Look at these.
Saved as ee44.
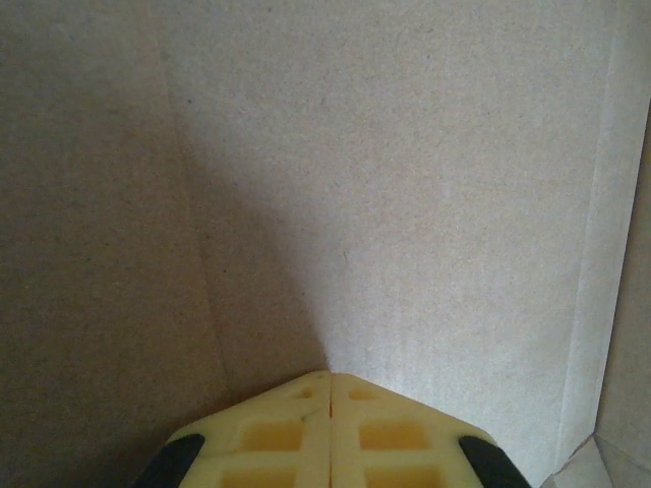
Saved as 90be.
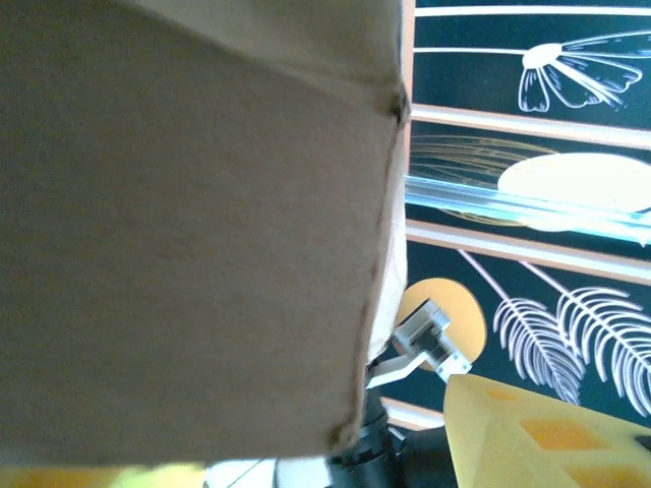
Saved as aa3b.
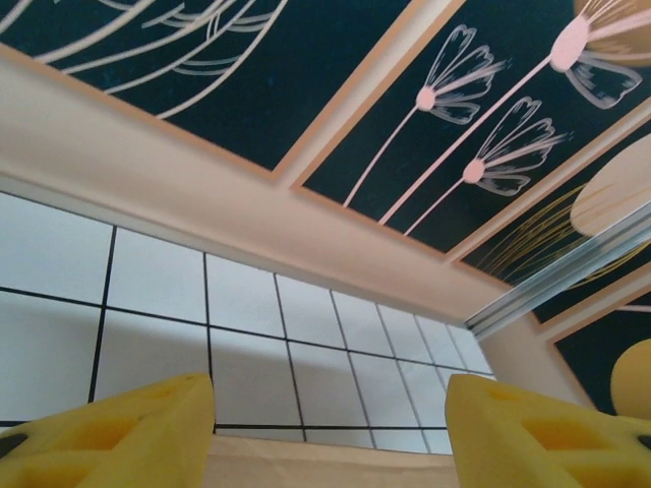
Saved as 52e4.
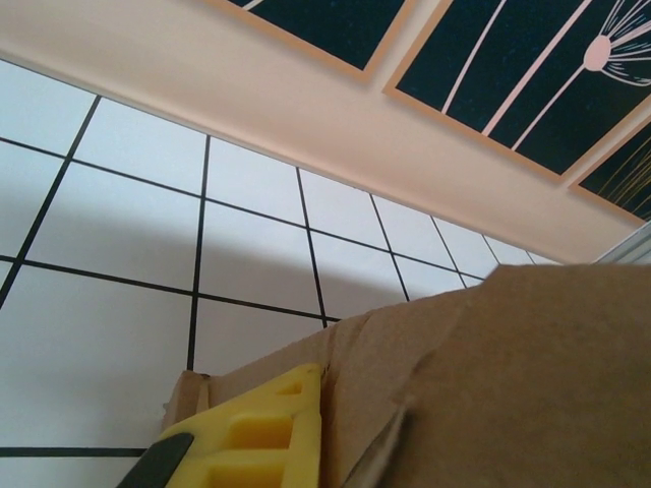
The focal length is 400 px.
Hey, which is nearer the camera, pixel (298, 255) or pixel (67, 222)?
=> pixel (67, 222)
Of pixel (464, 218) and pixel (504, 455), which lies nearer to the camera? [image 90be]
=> pixel (504, 455)
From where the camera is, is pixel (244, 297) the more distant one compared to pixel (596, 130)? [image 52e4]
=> no
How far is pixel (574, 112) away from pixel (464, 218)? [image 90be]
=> 328 millimeters
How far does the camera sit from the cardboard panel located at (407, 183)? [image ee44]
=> 98 millimeters
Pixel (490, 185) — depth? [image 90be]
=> 754 millimeters
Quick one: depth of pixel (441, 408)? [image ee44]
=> 131 millimeters
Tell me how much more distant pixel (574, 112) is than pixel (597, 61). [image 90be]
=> 85 millimeters
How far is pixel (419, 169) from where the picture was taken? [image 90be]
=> 763 millimeters
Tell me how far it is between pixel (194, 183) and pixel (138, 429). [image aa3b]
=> 404 millimeters
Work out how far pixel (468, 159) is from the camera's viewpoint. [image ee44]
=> 110 millimeters
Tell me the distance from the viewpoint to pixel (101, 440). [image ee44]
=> 67 millimeters
